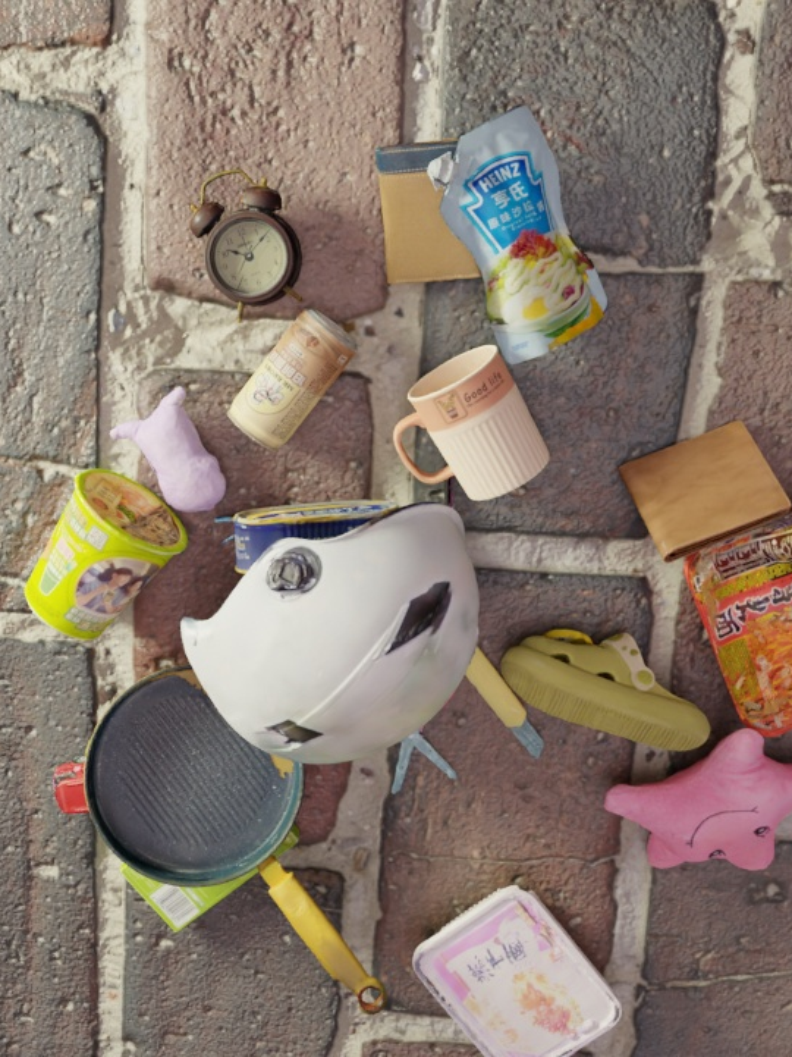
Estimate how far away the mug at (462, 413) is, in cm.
114.1
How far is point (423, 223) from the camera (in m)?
1.111
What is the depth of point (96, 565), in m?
1.123
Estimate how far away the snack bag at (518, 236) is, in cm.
111.0
